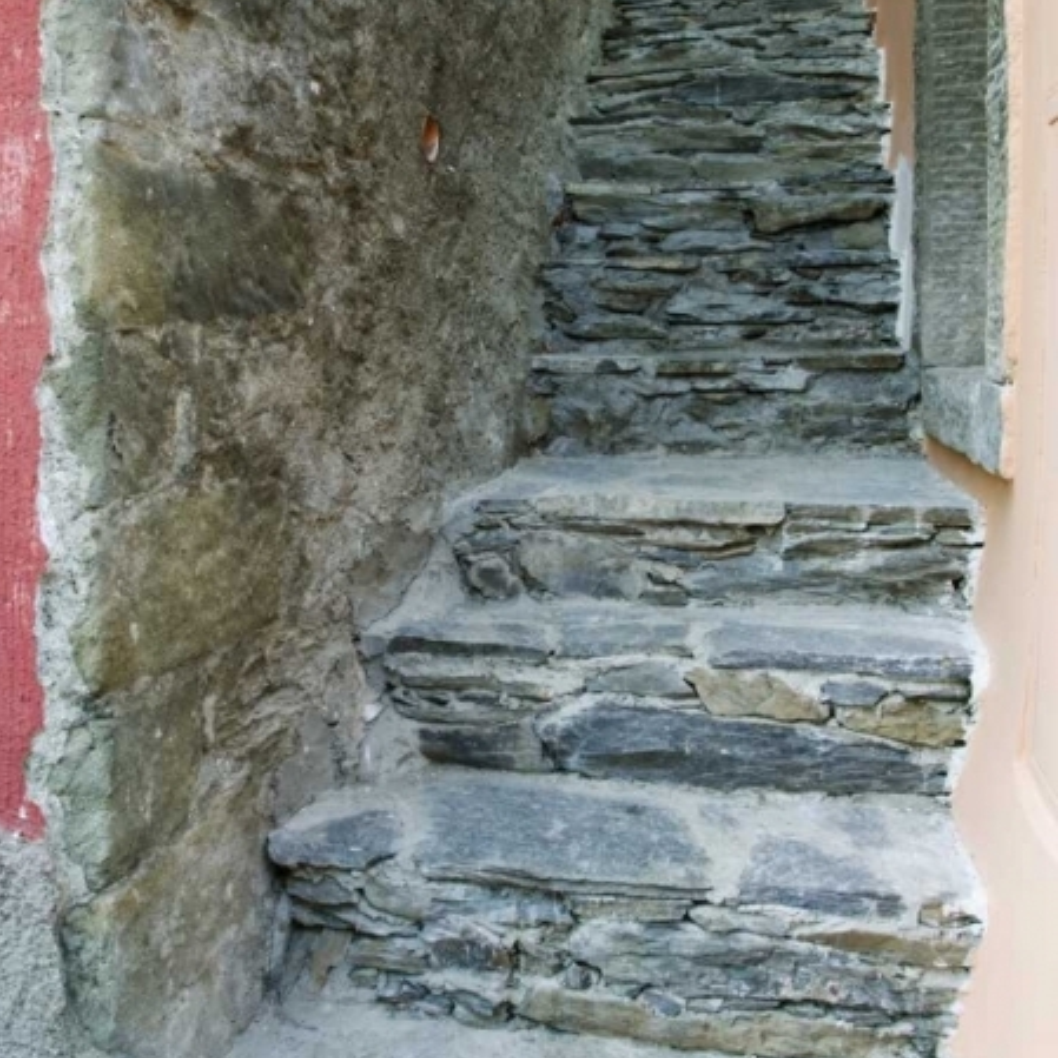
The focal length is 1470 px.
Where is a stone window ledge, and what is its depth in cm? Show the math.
Location: (971, 415)
Endpoints: (936, 371), (1012, 477)
Span in the image = √((1012 − 936)² + (477 − 371)²) = 130 px
True span ≈ 17.8 cm
Depth = focal length × true span / span in the image = 1470 × 17.8 / 130 = 201.3 cm
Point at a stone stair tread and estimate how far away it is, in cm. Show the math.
Location: (651, 840)
Endpoints: (283, 825), (969, 868)
Span in the image = √((969 − 283)² + (868 − 825)²) = 687 px
True span ≈ 88.4 cm
Depth = focal length × true span / span in the image = 1470 × 88.4 / 687 = 189.2 cm
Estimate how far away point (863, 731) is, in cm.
202.1
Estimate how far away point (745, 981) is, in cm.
177.0
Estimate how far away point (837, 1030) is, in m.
1.757
